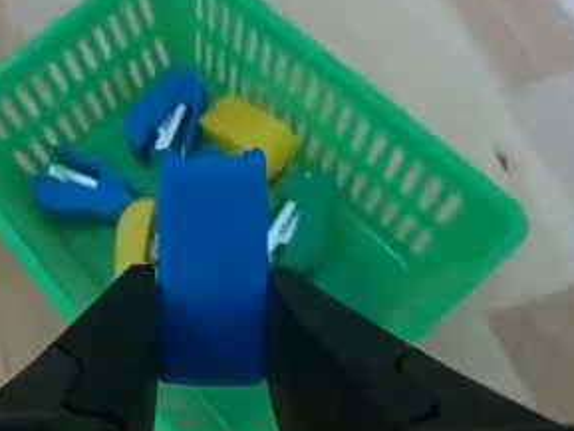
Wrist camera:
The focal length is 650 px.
Give the depth of the small blue staple remover at 213,259 relative to the camera. Measure in cm. Answer in a sentence. Looking through the camera, the small blue staple remover at 213,259 is about 10.0 cm away.
closer to camera: the surface at 104,310 or the surface at 78,90? Answer in a sentence. In this photo, of the surface at 104,310 and the surface at 78,90, the one closer to the camera is the surface at 104,310.
does the green basket at 424,217 sit further than 10 cm away from the lens yes
Tell me how far into the scene the surface at 332,78 sits, measured from the camera. Measure in cm. Answer in a sentence. The range from the camera to the surface at 332,78 is 20.5 cm.
